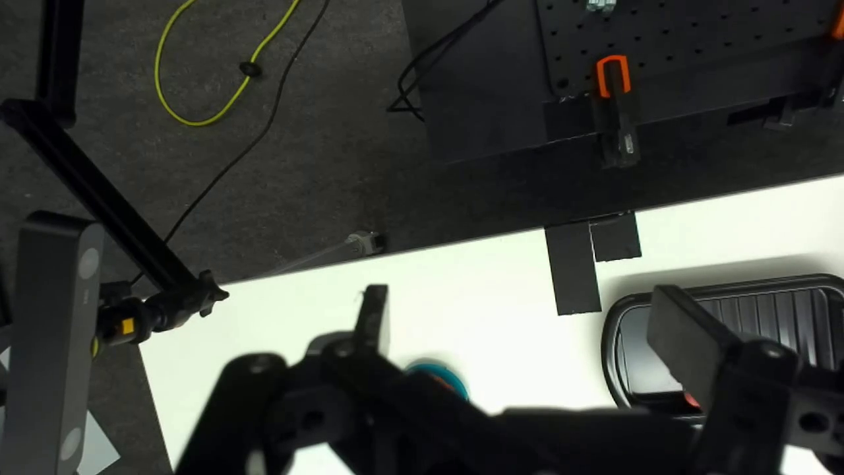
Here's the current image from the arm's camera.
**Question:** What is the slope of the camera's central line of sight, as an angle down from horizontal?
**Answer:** 71°

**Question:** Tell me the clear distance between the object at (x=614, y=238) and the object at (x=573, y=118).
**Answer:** 0.10 m

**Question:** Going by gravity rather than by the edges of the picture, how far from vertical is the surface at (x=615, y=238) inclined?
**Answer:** 83°

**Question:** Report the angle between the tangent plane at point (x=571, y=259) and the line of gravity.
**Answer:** 86°

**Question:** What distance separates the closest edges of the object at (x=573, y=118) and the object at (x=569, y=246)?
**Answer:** 0.10 m

